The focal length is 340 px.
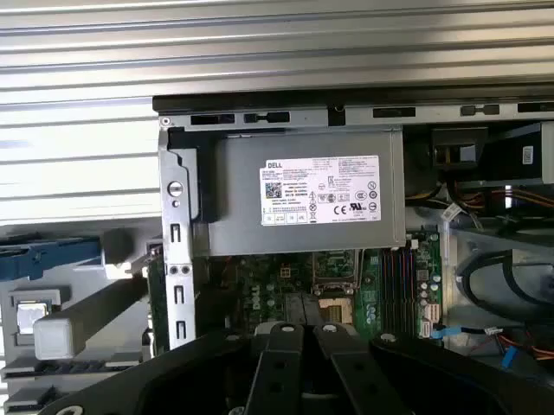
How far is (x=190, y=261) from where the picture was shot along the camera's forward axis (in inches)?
8.20

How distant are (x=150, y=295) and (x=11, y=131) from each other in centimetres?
25.2

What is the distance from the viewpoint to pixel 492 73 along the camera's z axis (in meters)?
0.370

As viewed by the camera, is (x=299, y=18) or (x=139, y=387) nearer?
(x=139, y=387)

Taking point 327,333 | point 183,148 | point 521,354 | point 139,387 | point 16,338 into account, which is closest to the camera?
point 139,387

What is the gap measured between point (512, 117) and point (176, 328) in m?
0.248

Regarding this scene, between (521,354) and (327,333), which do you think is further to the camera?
(521,354)

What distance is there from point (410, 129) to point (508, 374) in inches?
6.81

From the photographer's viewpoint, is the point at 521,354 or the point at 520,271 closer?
the point at 521,354

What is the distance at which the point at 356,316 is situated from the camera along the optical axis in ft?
1.218

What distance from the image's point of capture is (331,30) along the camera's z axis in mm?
366

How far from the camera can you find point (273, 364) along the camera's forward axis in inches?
3.61

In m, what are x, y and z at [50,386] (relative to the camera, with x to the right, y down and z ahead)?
(-0.253, 0.196, 0.377)

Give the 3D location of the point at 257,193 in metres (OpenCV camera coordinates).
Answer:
(-0.013, -0.012, 0.222)

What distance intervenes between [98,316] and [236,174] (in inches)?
7.01

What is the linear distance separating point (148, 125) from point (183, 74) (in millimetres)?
67

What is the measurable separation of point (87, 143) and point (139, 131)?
59mm

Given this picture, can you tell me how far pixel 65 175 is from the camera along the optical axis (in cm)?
37.4

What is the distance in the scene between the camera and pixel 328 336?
0.115m

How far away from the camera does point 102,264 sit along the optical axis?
0.338 m

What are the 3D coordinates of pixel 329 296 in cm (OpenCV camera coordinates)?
(5.6, 9.2, 37.0)

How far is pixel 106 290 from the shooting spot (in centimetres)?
31.6

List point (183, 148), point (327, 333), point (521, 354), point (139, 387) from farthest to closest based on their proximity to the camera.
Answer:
point (521, 354) > point (183, 148) > point (327, 333) > point (139, 387)
